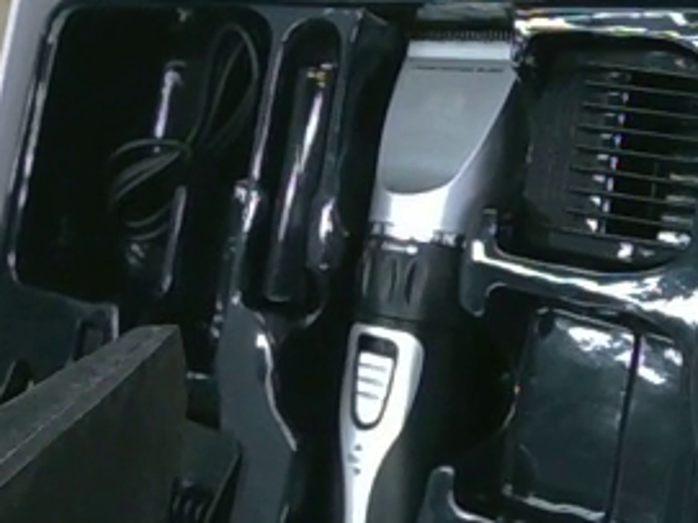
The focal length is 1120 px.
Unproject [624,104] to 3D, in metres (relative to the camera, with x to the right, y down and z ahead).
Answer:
(0.062, -0.035, 0.245)

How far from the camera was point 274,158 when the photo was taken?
1.031ft

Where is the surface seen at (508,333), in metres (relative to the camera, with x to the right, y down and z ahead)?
(0.038, 0.017, 0.266)

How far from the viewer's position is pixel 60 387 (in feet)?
0.387

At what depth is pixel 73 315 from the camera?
360mm

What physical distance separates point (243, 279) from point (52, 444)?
0.215 m

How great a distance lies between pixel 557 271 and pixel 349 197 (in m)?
0.071

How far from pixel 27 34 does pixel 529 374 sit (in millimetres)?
217

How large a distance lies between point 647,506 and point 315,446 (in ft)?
0.309

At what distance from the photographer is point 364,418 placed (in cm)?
28.4

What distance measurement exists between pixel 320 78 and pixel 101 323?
10.6 centimetres

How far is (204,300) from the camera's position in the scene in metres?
0.362

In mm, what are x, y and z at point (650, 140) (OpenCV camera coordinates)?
(67, -27, 242)

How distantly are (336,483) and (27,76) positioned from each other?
18.1cm

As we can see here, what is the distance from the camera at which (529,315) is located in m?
0.263

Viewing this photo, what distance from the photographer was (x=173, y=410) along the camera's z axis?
0.147 m

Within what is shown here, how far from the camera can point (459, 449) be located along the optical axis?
10.78 inches

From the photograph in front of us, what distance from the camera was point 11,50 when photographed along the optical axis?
0.380m
